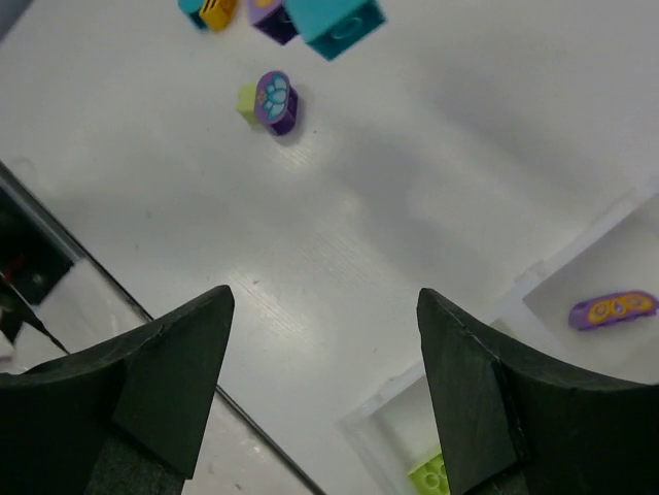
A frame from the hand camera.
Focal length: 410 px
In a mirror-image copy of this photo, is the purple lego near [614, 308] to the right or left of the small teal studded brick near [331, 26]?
Left
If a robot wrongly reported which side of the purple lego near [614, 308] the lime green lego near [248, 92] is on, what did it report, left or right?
Right
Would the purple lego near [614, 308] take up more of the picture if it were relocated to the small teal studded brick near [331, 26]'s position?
Yes
